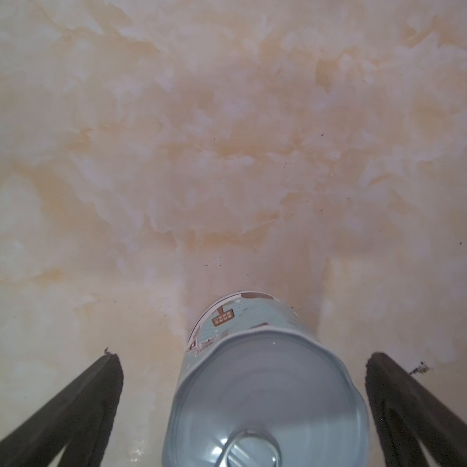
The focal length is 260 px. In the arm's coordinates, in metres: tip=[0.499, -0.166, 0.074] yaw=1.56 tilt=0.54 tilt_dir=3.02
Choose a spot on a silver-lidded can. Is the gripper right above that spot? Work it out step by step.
Silver-lidded can: at (269, 404)
Where the gripper would land: (239, 373)
Error right in the picture: about 0.010 m
Error up in the picture: about -0.007 m
Picture right, in the arm's axes = (cos(yaw), sin(yaw)) = (cos(1.56), sin(1.56)) = (0.011, 1.000)
Picture up, in the arm's axes = (-sin(yaw), cos(yaw)) = (-1.000, 0.011)
Move = error right * picture right + error up * picture up = 0.010 * (0.011, 1.000) + (-0.007) * (-1.000, 0.011) = (0.007, 0.010) m
Target = tip + move = (0.499, -0.166) + (0.007, 0.010) = (0.506, -0.156) m
Length of the move = sqrt(0.007^2 + 0.010^2) = 0.012 m
Lined up (within 0.02 m)? 0.012 < 0.02, so yes
